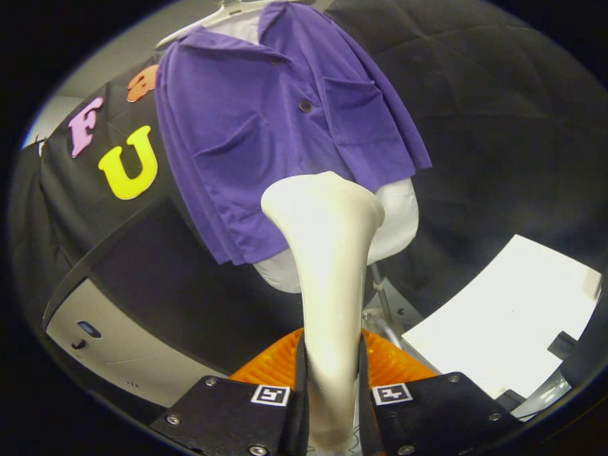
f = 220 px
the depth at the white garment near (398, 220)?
~327 mm

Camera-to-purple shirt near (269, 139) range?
~299 mm

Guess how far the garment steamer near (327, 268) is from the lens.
~124 mm

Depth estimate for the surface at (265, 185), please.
~321 mm

